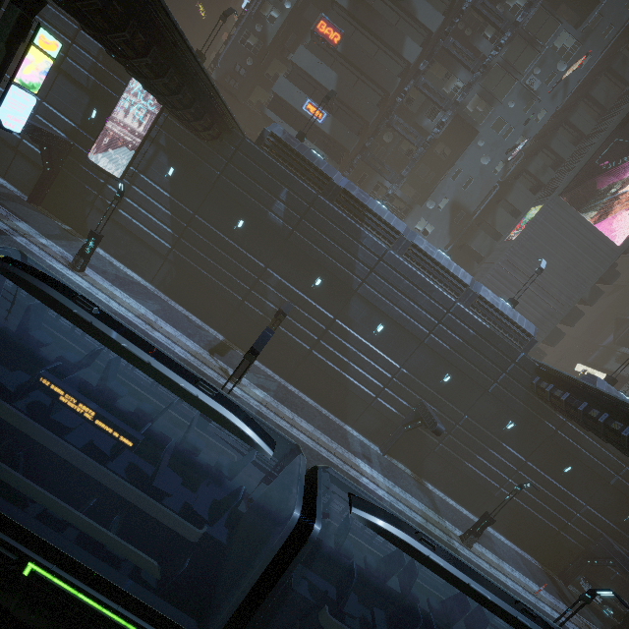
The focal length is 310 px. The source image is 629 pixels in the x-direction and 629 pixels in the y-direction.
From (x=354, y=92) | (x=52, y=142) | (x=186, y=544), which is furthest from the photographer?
(x=354, y=92)

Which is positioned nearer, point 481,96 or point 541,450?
point 541,450

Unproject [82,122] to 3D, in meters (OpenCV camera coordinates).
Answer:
(-15.37, -12.71, 20.80)

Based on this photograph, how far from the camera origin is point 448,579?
6.36 m

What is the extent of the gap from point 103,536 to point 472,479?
2568cm

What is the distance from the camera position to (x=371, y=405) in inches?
920

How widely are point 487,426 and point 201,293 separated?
75.8 feet

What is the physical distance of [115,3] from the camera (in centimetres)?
985

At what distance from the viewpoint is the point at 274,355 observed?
75.4ft

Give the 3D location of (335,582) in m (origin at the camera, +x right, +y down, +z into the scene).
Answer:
(0.43, 5.46, 6.41)

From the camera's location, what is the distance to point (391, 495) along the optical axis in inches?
742

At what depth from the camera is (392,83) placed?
2831 cm

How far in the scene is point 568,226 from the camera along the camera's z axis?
31.2 metres

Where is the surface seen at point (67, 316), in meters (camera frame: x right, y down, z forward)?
(-4.49, 0.04, 5.71)

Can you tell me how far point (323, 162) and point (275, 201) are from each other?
431 cm

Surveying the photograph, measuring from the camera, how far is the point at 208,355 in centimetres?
1903

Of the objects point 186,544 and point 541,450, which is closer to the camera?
point 186,544

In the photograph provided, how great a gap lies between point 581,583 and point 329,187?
3547cm

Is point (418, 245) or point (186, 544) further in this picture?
point (418, 245)

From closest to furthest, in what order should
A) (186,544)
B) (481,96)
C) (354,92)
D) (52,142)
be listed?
1. (186,544)
2. (52,142)
3. (354,92)
4. (481,96)

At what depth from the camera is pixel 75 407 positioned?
16.6 feet

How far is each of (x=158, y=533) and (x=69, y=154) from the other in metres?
24.7

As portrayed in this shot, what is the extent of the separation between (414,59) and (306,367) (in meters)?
28.6
